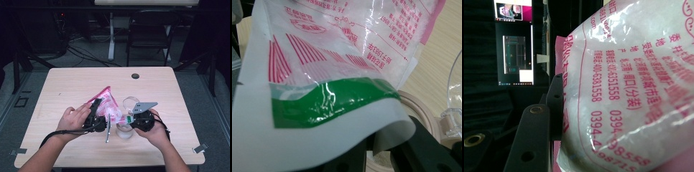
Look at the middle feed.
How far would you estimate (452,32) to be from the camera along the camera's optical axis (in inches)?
12.85

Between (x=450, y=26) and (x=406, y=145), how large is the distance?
0.39m

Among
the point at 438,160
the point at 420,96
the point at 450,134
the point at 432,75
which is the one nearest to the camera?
the point at 438,160

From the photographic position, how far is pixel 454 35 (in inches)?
12.62

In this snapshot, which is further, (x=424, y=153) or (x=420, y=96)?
(x=420, y=96)

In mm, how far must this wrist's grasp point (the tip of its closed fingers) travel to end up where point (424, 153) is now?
60

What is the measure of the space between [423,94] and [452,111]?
0.14m

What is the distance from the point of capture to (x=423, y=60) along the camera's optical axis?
0.940 ft

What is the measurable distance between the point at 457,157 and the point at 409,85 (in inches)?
8.37

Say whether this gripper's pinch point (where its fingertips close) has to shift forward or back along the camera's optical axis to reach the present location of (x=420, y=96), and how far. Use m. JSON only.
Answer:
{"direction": "forward", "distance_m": 0.132}

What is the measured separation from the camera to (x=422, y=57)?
0.954 ft

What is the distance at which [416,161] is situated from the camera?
0.177ft

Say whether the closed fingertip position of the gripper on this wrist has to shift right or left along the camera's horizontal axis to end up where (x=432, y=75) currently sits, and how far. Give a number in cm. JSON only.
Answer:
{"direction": "right", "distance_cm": 13.3}

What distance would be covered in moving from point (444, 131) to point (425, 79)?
0.16m

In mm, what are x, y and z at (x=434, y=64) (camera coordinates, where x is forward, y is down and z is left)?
(278, -39, -162)

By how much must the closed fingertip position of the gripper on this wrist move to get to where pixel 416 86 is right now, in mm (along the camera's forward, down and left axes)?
(143, -6, -101)

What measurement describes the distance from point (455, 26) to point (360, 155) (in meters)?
0.41

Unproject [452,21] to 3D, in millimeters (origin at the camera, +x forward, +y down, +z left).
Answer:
(350, -154, -249)

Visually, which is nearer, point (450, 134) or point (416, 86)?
point (450, 134)

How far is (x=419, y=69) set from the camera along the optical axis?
0.28 m

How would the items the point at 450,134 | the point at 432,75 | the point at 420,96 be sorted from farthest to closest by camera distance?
1. the point at 432,75
2. the point at 420,96
3. the point at 450,134

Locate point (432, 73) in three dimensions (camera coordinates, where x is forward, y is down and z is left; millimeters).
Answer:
(267, -22, -151)

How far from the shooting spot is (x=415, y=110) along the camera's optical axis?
0.14m

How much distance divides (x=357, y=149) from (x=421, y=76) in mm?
246

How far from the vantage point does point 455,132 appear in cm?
10.6

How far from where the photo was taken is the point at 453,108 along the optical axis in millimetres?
115
